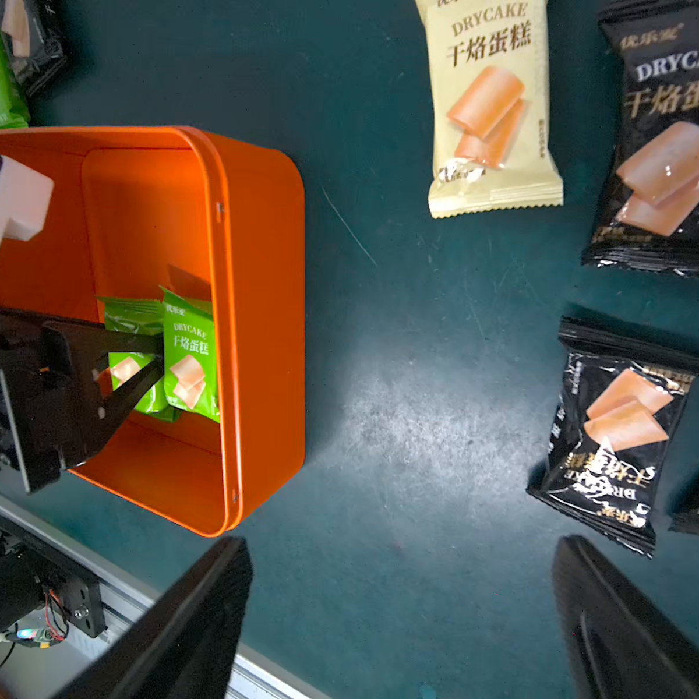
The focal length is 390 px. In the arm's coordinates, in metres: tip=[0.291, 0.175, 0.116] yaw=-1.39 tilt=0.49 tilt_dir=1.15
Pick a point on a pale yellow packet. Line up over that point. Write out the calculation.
Pale yellow packet: at (487, 42)
Where the gripper would land: (489, 413)
Offset right in the picture ≈ -0.005 m
Offset up in the picture ≈ 0.144 m
Picture right, in the arm's axes = (cos(yaw), sin(yaw)) = (cos(-1.39), sin(-1.39)) = (0.180, -0.984)
Picture up, in the arm's axes = (-sin(yaw), cos(yaw)) = (0.984, 0.180)
Move = offset right × picture right + offset up × picture up = -0.005 × (0.180, -0.984) + 0.144 × (0.984, 0.180) = (0.141, 0.031) m
Target = tip + move = (0.291, 0.175) + (0.141, 0.031) = (0.432, 0.206) m
Distance to move = √(0.141² + 0.031²) = 0.144 m
Already lined up (within 0.02 m)? 0.144 ≥ 0.02, so no
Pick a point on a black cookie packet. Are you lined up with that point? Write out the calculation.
Black cookie packet: at (627, 380)
Where the gripper would land: (489, 413)
Offset right in the picture ≈ 0.054 m
Offset up in the picture ≈ 0.027 m
Picture right, in the arm's axes = (cos(yaw), sin(yaw)) = (cos(-1.39), sin(-1.39)) = (0.180, -0.984)
Picture up, in the arm's axes = (-sin(yaw), cos(yaw)) = (0.984, 0.180)
Move = offset right × picture right + offset up × picture up = 0.054 × (0.180, -0.984) + 0.027 × (0.984, 0.180) = (0.036, -0.048) m
Target = tip + move = (0.291, 0.175) + (0.036, -0.048) = (0.327, 0.127) m
Distance to move = √(0.036² + (-0.048)²) = 0.060 m
Lined up (within 0.02 m)? 0.060 ≥ 0.02, so no
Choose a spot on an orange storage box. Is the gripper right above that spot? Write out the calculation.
Orange storage box: at (176, 205)
Where the gripper would land: (489, 413)
Offset right in the picture ≈ -0.197 m
Offset up in the picture ≈ 0.099 m
Picture right, in the arm's axes = (cos(yaw), sin(yaw)) = (cos(-1.39), sin(-1.39)) = (0.180, -0.984)
Picture up, in the arm's axes = (-sin(yaw), cos(yaw)) = (0.984, 0.180)
Move = offset right × picture right + offset up × picture up = -0.197 × (0.180, -0.984) + 0.099 × (0.984, 0.180) = (0.062, 0.212) m
Target = tip + move = (0.291, 0.175) + (0.062, 0.212) = (0.353, 0.387) m
Distance to move = √(0.062² + 0.212²) = 0.221 m
Lined up (within 0.02 m)? 0.221 ≥ 0.02, so no
